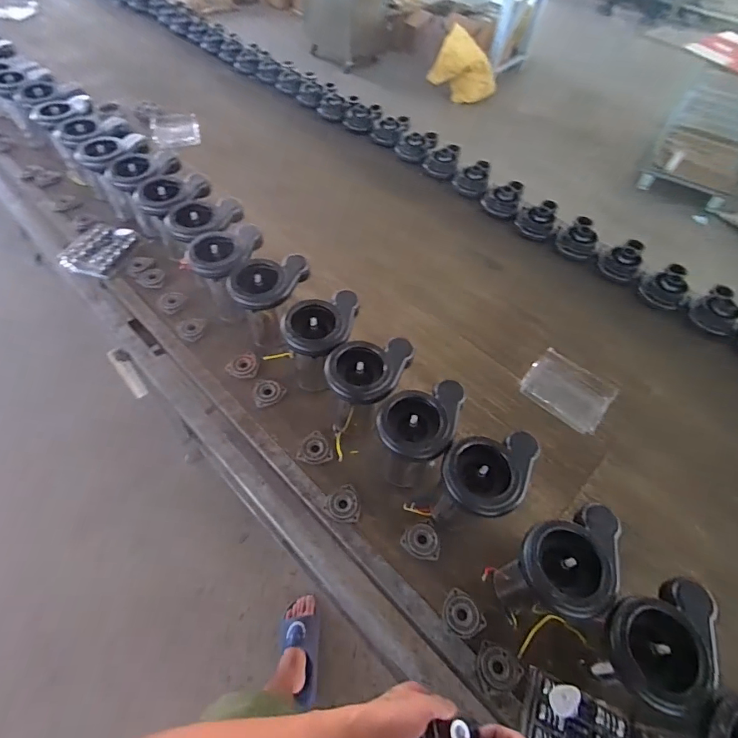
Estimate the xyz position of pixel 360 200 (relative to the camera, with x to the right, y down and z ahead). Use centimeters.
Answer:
(-2.7, -54.5, 136.3)

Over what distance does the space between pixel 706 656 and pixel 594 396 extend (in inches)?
20.71

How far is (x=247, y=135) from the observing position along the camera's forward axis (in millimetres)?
1285

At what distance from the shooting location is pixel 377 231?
1.361 meters

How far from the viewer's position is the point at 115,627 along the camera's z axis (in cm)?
141.1

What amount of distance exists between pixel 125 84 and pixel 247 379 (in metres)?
1.733

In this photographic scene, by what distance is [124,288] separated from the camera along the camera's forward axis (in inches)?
42.17

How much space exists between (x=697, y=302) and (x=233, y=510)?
5.160ft

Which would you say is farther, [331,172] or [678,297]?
[331,172]

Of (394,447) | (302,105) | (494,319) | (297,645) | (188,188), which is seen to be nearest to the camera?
(394,447)

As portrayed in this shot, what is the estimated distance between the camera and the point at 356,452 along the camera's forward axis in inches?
32.92

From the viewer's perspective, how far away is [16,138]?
4.790 ft

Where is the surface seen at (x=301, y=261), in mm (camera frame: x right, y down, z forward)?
(-142, -224, 879)

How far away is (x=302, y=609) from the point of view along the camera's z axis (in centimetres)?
140.4

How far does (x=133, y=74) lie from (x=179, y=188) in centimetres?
139.8

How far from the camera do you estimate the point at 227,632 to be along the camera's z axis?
1.367 meters

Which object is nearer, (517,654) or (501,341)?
(517,654)

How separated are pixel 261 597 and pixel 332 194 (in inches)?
53.47

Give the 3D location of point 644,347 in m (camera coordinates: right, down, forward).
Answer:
(0.883, -0.070, 1.352)

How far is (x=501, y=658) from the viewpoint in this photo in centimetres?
65.5

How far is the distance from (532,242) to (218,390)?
1.036m

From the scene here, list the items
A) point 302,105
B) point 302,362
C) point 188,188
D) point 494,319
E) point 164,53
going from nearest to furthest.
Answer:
point 302,362, point 188,188, point 494,319, point 302,105, point 164,53

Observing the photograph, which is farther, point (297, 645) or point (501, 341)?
point (297, 645)
